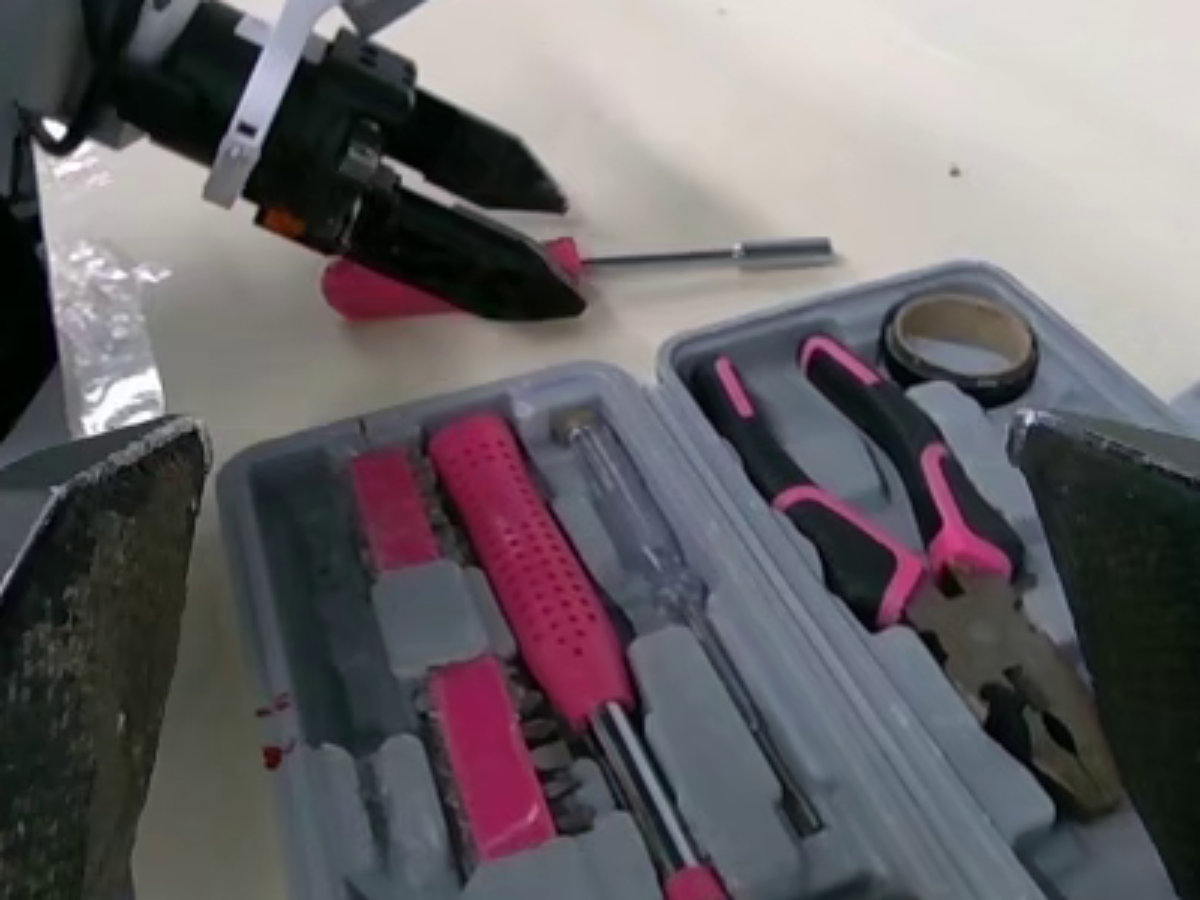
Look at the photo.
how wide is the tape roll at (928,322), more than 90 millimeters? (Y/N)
N
